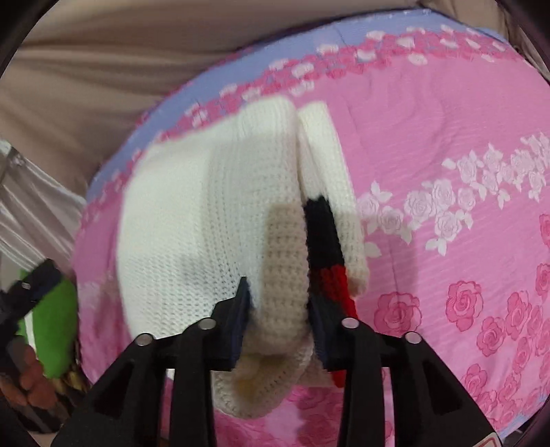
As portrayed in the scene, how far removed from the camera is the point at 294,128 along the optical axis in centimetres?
13.5

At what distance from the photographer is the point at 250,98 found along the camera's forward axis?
27.4 cm

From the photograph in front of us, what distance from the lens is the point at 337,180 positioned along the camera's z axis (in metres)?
0.144

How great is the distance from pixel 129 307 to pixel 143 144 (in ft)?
1.293

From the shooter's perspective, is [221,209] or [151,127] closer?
[221,209]

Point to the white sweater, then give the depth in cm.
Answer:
(206, 220), 13.2 cm

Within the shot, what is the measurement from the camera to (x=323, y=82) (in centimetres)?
22.9

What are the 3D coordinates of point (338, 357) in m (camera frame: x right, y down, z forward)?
(0.022, 0.046, 0.065)

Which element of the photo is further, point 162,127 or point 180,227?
point 162,127

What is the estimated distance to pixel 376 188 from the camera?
161mm

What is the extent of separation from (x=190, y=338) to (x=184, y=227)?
8.9 cm

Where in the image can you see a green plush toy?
(52, 330)

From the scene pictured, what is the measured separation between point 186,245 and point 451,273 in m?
0.191

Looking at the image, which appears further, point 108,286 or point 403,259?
point 108,286

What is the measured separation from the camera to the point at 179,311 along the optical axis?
0.119 meters

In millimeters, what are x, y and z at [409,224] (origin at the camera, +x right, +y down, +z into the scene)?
(102, -4, 141)

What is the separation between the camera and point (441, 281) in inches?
4.66

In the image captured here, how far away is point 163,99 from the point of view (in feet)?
1.541

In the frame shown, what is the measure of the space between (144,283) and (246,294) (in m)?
0.090
